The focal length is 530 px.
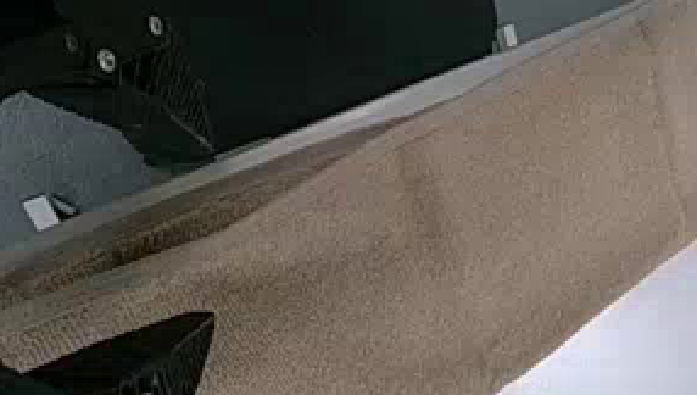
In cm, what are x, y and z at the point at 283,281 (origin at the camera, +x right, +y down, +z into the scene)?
(-2.7, 3.7, 23.3)

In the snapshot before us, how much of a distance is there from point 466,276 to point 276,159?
0.116m

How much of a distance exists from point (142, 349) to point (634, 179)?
306 millimetres

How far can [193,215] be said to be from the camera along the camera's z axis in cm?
22.7

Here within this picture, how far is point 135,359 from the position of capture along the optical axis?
15.4 cm

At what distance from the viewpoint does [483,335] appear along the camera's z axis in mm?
279

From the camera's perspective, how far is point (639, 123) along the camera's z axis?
332 millimetres

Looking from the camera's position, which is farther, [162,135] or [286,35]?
[286,35]

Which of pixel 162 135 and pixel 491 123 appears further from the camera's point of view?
pixel 491 123

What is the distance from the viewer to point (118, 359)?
15.3 centimetres

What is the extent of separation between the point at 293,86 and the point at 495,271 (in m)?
0.516

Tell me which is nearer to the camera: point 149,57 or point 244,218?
point 149,57

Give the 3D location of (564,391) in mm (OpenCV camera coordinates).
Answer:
(142, 127, 327)

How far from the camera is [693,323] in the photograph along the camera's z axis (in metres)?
0.387

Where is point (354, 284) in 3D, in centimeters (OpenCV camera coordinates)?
(0.3, 4.1, 24.7)

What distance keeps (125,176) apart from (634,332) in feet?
2.804

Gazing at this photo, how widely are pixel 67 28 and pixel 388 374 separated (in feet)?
0.637

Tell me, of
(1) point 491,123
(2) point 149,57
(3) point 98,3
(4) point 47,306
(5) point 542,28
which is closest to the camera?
(3) point 98,3

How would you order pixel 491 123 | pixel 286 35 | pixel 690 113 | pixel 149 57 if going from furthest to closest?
1. pixel 286 35
2. pixel 690 113
3. pixel 491 123
4. pixel 149 57

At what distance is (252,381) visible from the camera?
0.745ft

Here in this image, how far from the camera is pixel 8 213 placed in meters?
0.895

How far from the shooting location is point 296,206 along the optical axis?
0.768 feet

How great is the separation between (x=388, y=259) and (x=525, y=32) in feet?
4.079
